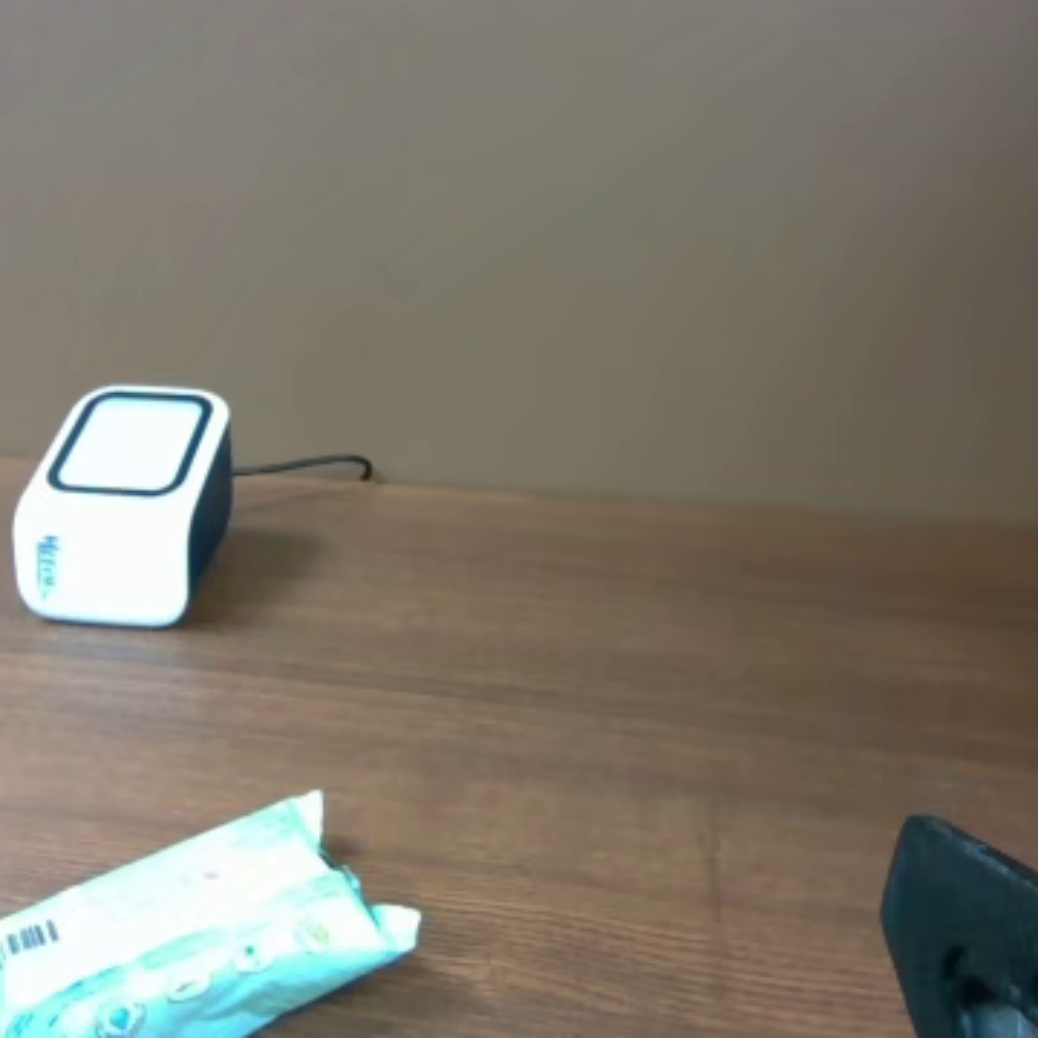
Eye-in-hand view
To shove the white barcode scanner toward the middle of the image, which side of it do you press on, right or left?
left
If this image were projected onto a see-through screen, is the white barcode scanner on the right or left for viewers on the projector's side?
left
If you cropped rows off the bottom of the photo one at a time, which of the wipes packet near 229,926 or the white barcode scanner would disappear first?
the wipes packet
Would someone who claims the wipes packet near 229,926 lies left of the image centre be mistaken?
no
